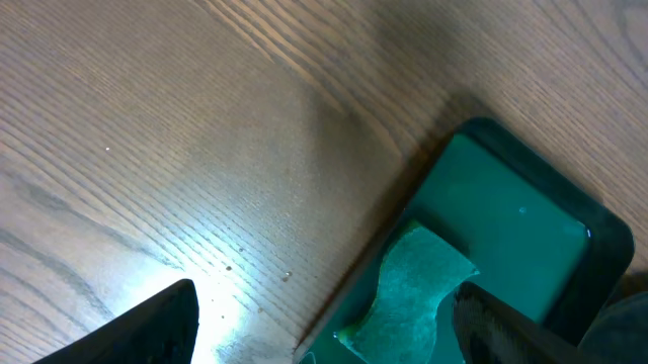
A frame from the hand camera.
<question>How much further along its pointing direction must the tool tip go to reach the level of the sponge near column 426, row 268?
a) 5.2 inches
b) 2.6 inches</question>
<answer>a) 5.2 inches</answer>
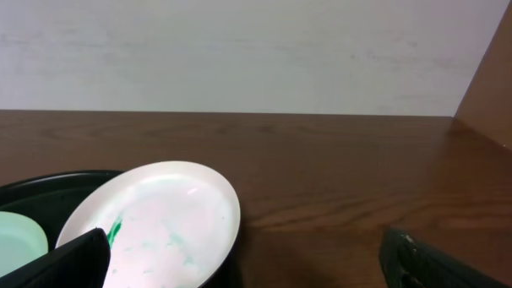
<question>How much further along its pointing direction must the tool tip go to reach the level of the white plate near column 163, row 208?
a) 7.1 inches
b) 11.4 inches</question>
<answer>a) 7.1 inches</answer>
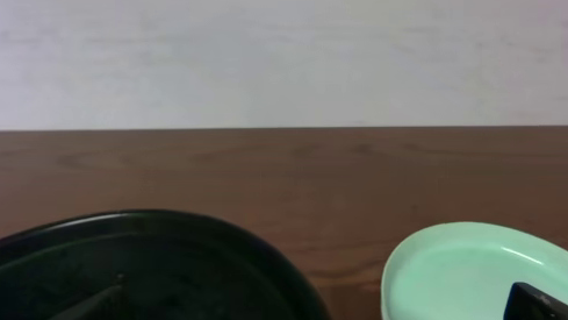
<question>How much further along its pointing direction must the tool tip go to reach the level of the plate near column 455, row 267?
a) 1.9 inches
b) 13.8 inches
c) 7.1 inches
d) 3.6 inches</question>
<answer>c) 7.1 inches</answer>
